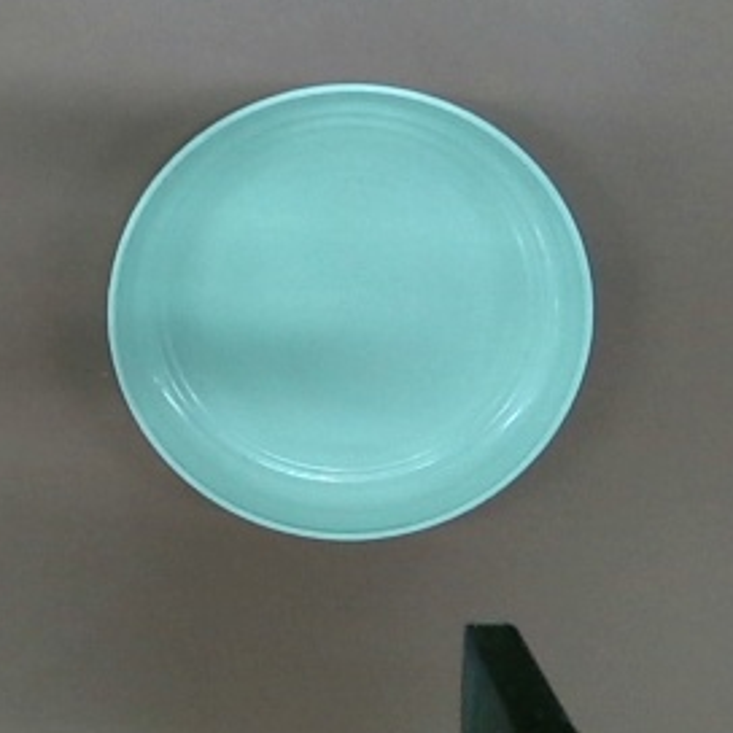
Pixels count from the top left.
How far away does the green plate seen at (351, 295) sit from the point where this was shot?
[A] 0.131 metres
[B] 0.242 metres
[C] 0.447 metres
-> [C]
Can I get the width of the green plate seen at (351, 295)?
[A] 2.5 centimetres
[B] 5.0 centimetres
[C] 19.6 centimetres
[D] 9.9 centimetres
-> [C]
